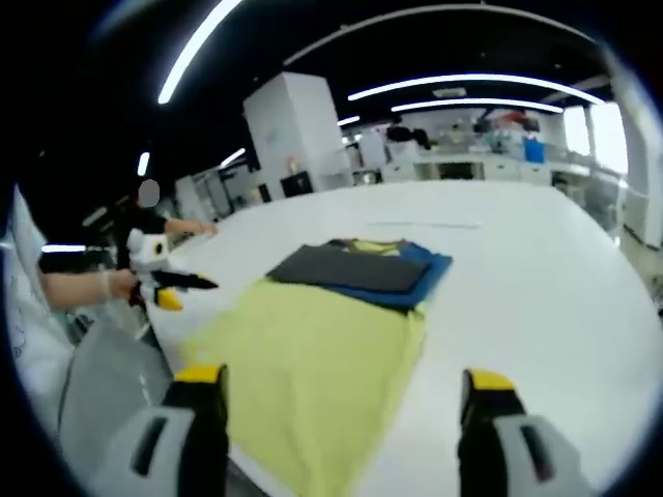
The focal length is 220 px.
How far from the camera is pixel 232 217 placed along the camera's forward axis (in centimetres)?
162.6

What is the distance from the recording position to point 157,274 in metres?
0.298

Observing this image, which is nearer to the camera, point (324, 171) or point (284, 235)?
point (284, 235)

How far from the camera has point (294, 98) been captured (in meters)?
2.305

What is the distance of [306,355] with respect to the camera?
0.247 metres

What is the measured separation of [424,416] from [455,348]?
0.086 meters

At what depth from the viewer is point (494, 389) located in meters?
0.068

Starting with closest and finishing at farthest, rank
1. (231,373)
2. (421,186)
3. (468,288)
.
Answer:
(231,373) < (468,288) < (421,186)

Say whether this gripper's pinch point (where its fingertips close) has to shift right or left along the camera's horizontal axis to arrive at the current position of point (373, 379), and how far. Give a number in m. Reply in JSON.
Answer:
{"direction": "right", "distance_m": 0.022}

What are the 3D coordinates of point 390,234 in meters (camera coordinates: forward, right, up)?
(0.505, 0.117, 0.079)

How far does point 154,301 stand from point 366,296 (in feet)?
1.113

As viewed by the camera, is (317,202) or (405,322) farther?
(317,202)

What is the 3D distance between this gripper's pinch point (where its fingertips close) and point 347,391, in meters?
0.095

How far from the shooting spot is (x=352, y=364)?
0.221 metres

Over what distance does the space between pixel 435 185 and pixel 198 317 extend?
39.81 inches

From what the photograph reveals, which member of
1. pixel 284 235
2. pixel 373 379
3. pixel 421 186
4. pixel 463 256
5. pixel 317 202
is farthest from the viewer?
pixel 317 202

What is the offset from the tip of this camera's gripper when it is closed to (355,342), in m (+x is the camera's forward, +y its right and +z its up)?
(0.121, 0.007, -0.034)

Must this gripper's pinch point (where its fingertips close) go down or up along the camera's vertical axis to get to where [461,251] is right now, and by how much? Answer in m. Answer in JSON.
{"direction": "up", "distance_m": 0.086}

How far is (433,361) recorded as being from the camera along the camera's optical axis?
197 millimetres

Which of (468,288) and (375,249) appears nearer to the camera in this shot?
(468,288)

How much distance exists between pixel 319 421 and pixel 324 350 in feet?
0.307

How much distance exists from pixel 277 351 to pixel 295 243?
0.394 meters

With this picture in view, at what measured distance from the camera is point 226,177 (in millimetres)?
5148

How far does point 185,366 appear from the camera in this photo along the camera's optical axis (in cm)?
26.0

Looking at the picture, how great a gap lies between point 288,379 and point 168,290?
0.235 metres

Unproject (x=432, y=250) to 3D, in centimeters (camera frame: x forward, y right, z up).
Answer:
(39.5, 17.8, 3.4)

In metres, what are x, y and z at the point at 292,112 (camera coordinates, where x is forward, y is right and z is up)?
(2.367, -0.661, 2.130)
